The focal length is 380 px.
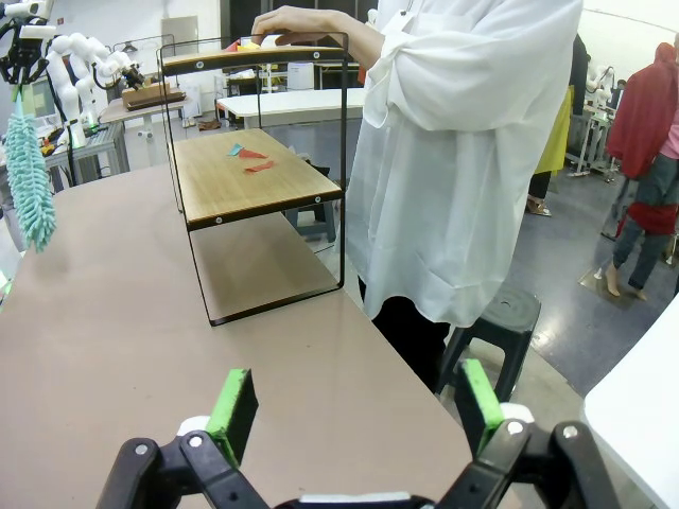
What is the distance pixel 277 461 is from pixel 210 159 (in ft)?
1.600

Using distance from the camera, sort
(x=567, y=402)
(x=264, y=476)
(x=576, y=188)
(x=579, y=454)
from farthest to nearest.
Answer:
(x=576, y=188) → (x=567, y=402) → (x=264, y=476) → (x=579, y=454)

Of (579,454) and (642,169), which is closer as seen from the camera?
(579,454)

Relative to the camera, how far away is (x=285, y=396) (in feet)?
1.363

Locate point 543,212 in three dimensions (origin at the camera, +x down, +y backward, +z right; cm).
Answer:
(-41.8, -271.3, 160.6)

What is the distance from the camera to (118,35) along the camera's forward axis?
3864 mm

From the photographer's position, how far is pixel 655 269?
2114 millimetres

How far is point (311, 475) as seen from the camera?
1.093ft

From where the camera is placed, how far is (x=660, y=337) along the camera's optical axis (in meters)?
0.476

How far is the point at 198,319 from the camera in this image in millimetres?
517

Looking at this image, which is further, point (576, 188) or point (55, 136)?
point (576, 188)

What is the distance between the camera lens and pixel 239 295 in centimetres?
56.8

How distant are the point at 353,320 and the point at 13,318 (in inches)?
23.16

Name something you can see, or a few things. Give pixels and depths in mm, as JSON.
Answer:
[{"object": "duster", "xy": [27, 175], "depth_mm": 512}, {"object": "shelf", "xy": [256, 180], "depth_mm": 519}]

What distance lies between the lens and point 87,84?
5.976 ft

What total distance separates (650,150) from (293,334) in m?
1.963

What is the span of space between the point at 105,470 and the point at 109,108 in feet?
8.383

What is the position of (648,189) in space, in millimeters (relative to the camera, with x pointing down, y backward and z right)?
(-401, -1516, 1623)
